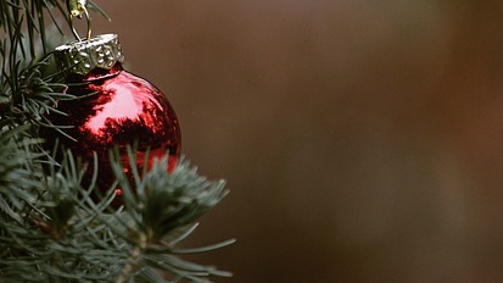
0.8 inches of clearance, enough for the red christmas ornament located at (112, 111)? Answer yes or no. No.
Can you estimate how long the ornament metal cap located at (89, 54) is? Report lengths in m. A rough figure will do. About 0.02 metres, I think.
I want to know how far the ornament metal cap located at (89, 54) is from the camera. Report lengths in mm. 372 millimetres.
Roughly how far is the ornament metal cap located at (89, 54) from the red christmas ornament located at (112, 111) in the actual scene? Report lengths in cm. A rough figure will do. Roughly 2 centimetres.
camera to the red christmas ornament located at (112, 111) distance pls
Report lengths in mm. Roughly 367 millimetres.
